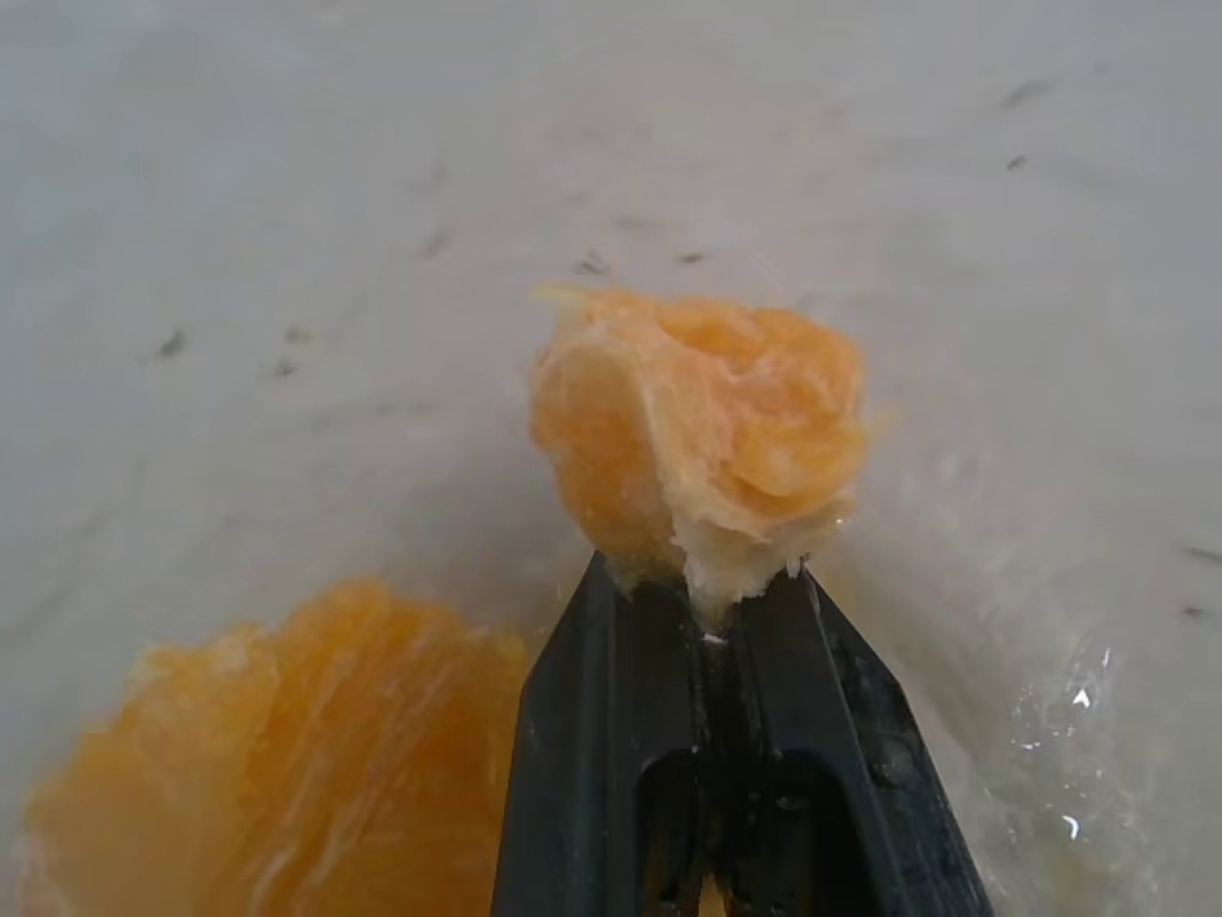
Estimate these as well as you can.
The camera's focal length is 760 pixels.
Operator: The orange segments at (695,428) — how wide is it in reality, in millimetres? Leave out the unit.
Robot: 34
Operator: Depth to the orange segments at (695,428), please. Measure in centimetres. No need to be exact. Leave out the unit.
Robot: 7
